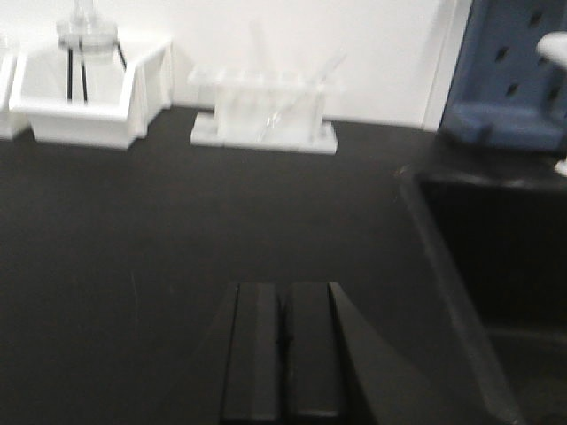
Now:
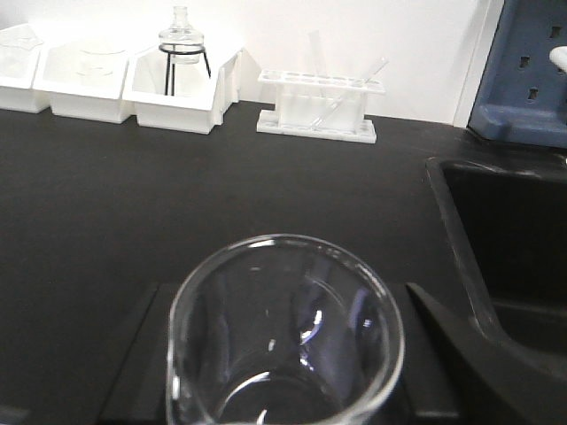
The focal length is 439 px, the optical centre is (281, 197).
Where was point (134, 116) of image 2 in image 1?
[29, 130]
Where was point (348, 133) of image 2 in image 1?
[303, 142]
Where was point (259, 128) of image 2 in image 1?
[193, 141]
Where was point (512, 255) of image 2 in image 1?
[499, 278]
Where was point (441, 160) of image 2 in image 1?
[415, 172]
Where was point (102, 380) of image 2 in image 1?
on the gripper
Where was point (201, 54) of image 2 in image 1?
[115, 48]
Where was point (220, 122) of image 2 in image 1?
[143, 134]
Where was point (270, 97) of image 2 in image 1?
[210, 100]
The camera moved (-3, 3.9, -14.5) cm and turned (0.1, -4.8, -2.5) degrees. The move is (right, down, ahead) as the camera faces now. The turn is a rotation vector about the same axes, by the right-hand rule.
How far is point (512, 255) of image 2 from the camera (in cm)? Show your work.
Match in image 1: (499, 278)
Lens distortion: small
Without the rotation = (499, 278) rotated by (-0.1, 4.8, 2.5) degrees = (543, 293)
Disparity in y = 293 - 255 = 38 px
Pixels from centre = 293 - 197 = 96 px
Depth = (focal length · move down - pixels from centre · move ahead) / disparity = (439 · 3.9 - 96 · (-14.5)) / 38 = (1712.1 - (-1392)) / 38 = 3104.1 / 38 = 81.7 cm
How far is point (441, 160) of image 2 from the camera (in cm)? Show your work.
Match in image 1: (415, 172)
Lens distortion: small
Without the rotation = (415, 172) rotated by (-0.1, 4.8, 2.5) degrees = (457, 179)
Disparity in y = 179 - 160 = 19 px
Pixels from centre = 179 - 197 = -18 px
Depth = (focal length · move down - pixels from centre · move ahead) / disparity = (439 · 3.9 - (-18) · (-14.5)) / 19 = (1712.1 - 261) / 19 = 1451.1 / 19 = 76.4 cm
